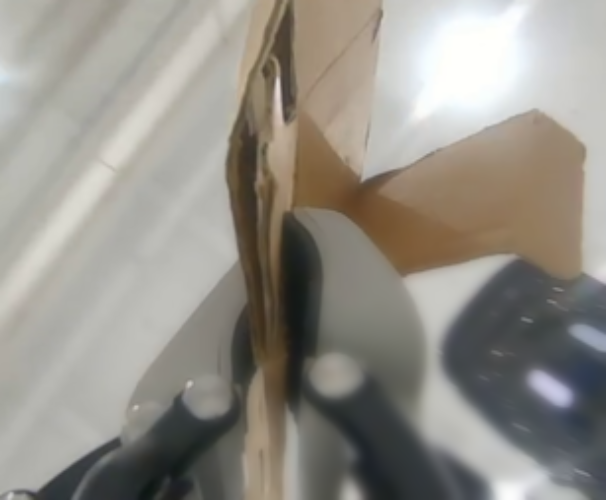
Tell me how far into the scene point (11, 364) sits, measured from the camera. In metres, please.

around 4.63 metres

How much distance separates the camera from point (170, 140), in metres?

around 4.61 metres

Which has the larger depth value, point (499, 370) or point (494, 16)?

point (494, 16)

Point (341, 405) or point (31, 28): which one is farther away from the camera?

point (31, 28)

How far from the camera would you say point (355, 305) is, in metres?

around 0.10 metres

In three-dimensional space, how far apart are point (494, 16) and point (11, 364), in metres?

around 5.34 metres

